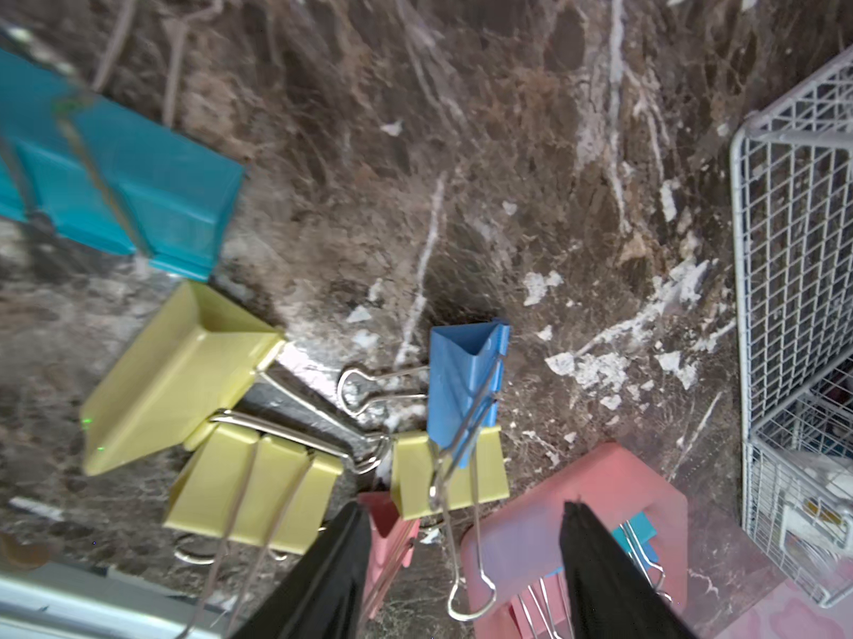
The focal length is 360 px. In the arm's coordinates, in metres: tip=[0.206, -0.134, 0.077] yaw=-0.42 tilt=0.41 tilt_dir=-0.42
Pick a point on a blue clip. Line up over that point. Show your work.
Blue clip: at (468, 349)
Spot straight below the gripper: (404, 381)
Offset right in the picture ~ 0.019 m
Offset up in the picture ~ 0.021 m
Picture right, in the arm's axes = (cos(yaw), sin(yaw)) = (cos(-0.42), sin(-0.42)) = (0.913, -0.408)
Picture up, in the arm's axes = (-sin(yaw), cos(yaw)) = (0.408, 0.913)
Move = offset right * picture right + offset up * picture up = 0.019 * (0.913, -0.408) + 0.021 * (0.408, 0.913) = (0.026, 0.011) m
Goal = tip + move = (0.206, -0.134) + (0.026, 0.011) = (0.232, -0.123) m
Distance to move = sqrt(0.026**2 + 0.011**2) = 0.028 m
Already lined up (within 0.02 m)? 0.028 >= 0.02, so no
